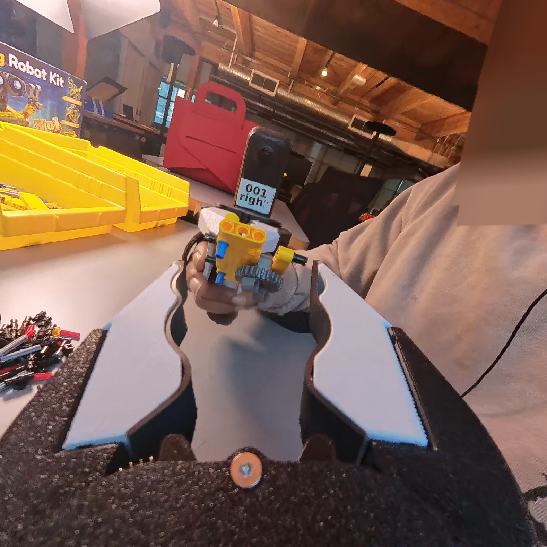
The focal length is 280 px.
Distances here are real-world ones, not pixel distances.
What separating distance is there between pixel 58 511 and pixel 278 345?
326mm

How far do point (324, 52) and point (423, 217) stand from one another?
6231 mm

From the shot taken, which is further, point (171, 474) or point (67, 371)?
point (67, 371)

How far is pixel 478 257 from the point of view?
254 mm

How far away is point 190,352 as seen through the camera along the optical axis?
28.3 centimetres

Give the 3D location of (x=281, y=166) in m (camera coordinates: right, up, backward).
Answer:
(0.006, 0.108, -0.297)

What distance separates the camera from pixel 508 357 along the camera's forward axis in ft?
0.653

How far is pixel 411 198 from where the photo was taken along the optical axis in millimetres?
392

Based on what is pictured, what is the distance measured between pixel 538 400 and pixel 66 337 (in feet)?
1.154

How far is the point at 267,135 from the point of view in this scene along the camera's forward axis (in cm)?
28.3

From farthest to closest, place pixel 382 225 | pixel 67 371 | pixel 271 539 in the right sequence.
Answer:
1. pixel 382 225
2. pixel 67 371
3. pixel 271 539

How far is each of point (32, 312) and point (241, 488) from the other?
0.298 meters

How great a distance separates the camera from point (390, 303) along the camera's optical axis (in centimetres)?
31.0

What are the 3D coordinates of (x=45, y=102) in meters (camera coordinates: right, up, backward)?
(-0.463, 0.343, -0.560)

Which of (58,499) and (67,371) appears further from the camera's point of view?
(67,371)

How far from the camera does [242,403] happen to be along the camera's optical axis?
0.806 ft

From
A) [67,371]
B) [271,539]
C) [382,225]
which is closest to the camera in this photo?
[271,539]

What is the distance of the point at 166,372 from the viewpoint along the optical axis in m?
0.072

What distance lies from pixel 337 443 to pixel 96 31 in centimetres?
83.2

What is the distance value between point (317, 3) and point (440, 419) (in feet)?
14.972

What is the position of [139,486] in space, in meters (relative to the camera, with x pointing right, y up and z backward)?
(-0.024, -0.038, -0.045)

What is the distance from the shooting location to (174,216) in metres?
0.631
